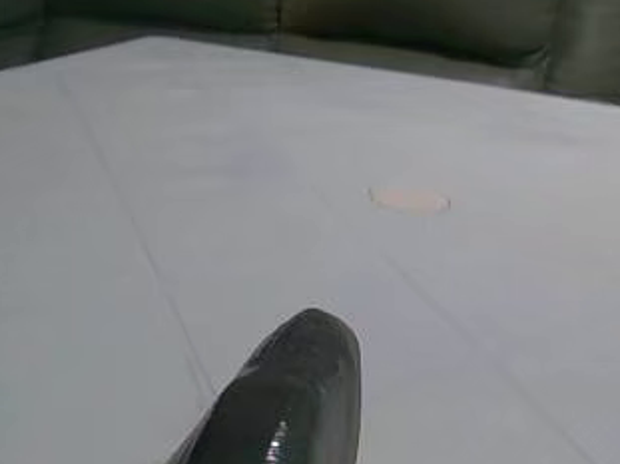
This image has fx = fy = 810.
depth check: the surface at [186, 371] beyond the surface at [244, 403]? Write 1 for yes and 0 for no. 1
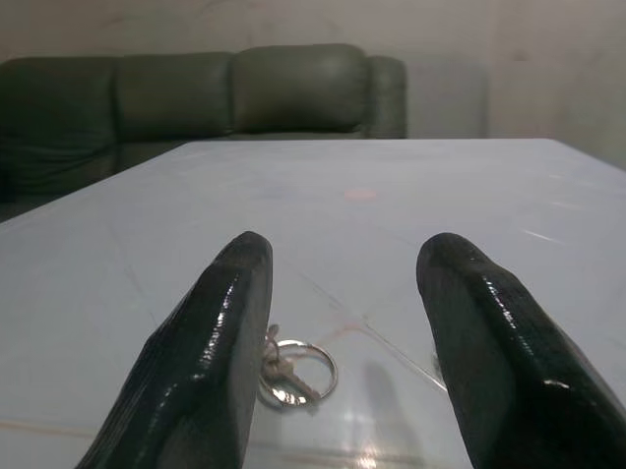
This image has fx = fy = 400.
depth check: the keys located at [289, 370] beyond the surface at [217, 319]? Write 1 for yes and 0 for no. 1
